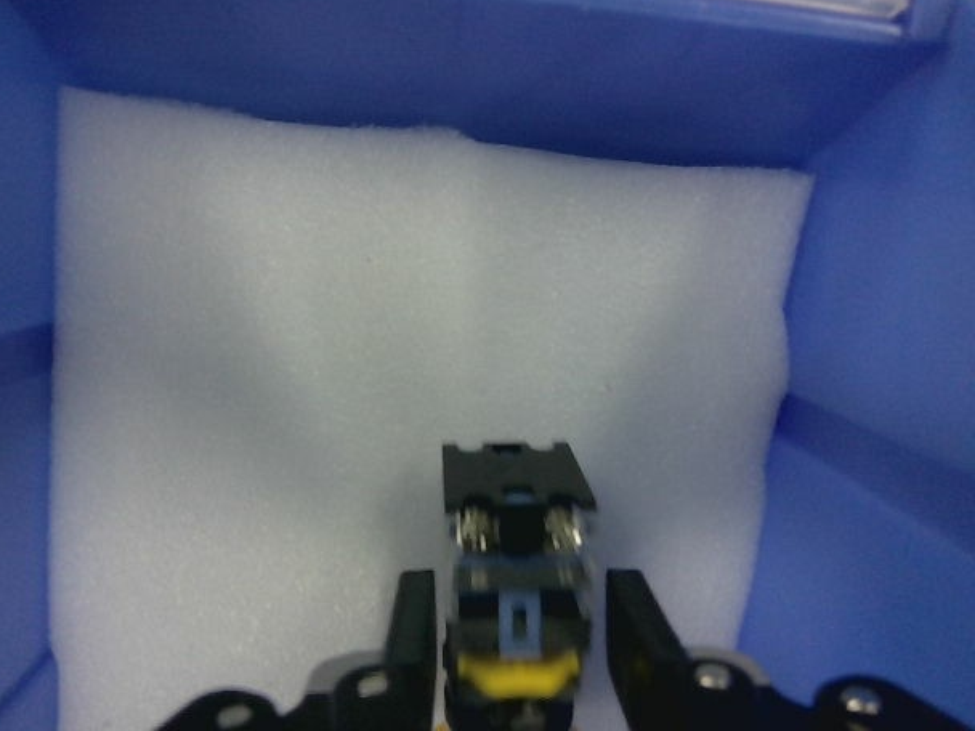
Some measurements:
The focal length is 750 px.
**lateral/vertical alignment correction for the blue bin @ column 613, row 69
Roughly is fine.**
right 1 inch, then up 5 inches

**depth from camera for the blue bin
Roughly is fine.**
7 inches

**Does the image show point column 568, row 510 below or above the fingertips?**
above

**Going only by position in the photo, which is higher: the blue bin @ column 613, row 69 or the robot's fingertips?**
the blue bin @ column 613, row 69

